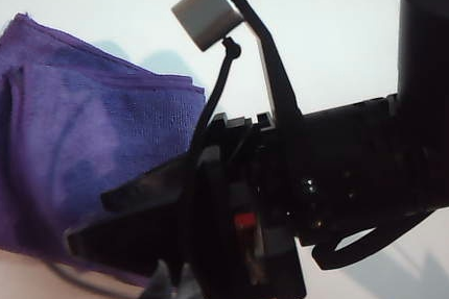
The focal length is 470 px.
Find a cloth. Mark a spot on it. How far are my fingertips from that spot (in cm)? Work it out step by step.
Where the fingertips would meet: pixel (173, 285), depth ≈ 9.5 cm
Cloth: pixel (68, 120), depth ≈ 29.7 cm
Ahead = object depth - fingertip depth = 29.7 - 9.5 = 20.2 cm
Right of the fingertips ≈ -8.5 cm
Down from the fingertips ≈ -2.3 cm
Straight-line distance = sqrt(ahead^2 + right^2 + down^2) = sqrt(20.2^2 + (-8.5)^2 + (-2.3)^2) = 22.0 cm
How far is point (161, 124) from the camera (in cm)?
33.3
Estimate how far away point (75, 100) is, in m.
0.300
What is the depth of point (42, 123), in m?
0.282
